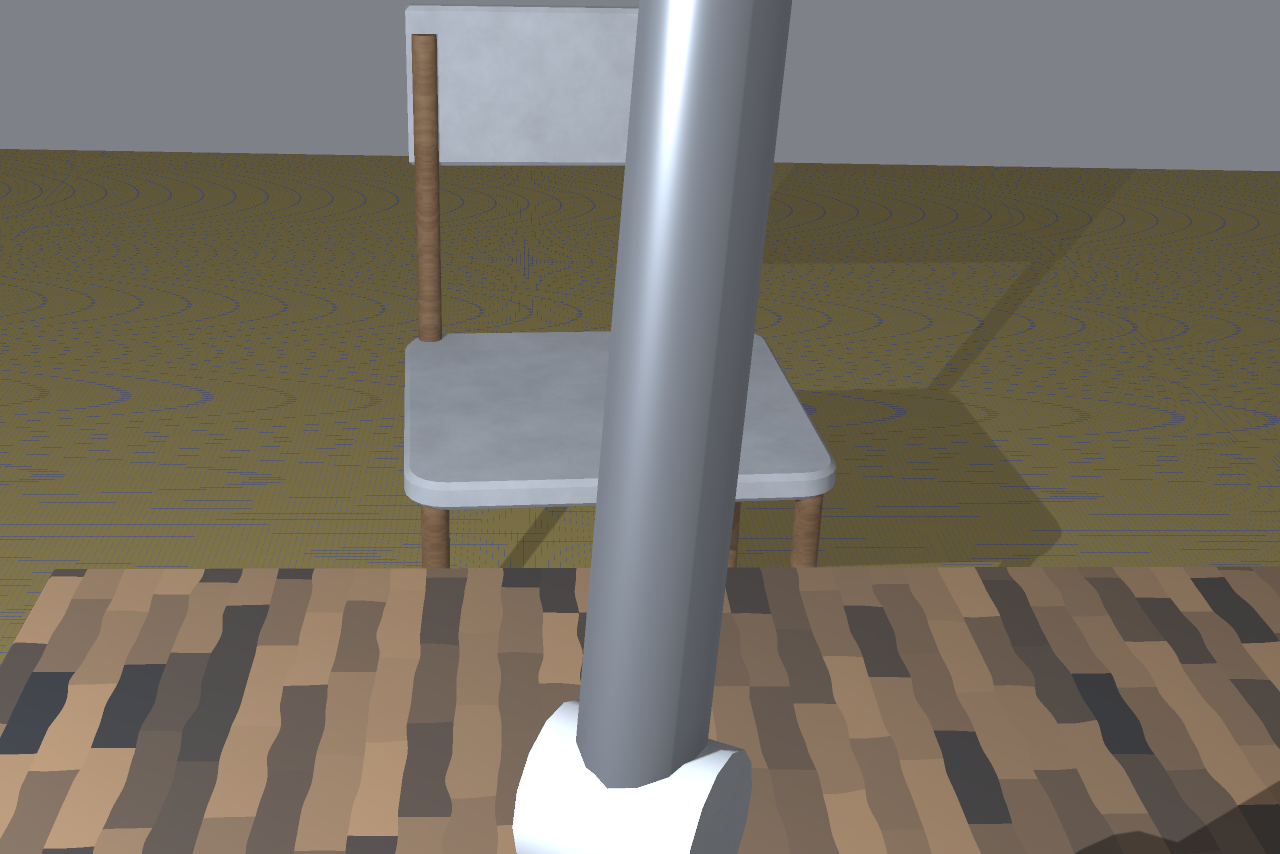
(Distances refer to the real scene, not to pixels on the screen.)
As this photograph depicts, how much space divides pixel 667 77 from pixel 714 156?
25mm

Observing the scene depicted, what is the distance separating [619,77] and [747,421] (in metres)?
0.43

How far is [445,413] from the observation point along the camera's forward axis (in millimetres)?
1681

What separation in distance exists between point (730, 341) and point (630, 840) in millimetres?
161

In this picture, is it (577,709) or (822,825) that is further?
(822,825)

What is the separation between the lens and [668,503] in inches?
18.29

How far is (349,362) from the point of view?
9.923 ft

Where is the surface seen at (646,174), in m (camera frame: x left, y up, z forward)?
(-0.002, 0.071, 0.442)

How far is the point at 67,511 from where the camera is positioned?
7.960 feet

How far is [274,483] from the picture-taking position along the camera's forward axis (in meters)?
2.54

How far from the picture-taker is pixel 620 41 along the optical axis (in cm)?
176.8

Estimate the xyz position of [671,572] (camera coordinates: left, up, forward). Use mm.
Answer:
(-9, -44, 472)

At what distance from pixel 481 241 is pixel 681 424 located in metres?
3.35

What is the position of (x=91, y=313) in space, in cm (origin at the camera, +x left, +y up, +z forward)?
(112.5, 23.3, 321.9)

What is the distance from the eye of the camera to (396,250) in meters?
3.67

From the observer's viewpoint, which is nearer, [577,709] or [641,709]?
[641,709]

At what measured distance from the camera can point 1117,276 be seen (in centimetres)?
367.9

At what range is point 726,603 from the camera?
1013 millimetres

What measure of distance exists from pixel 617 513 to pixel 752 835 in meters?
0.38

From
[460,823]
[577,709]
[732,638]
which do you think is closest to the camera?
[577,709]

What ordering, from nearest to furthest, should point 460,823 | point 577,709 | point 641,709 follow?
point 641,709 → point 577,709 → point 460,823

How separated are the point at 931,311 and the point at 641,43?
304.2 cm
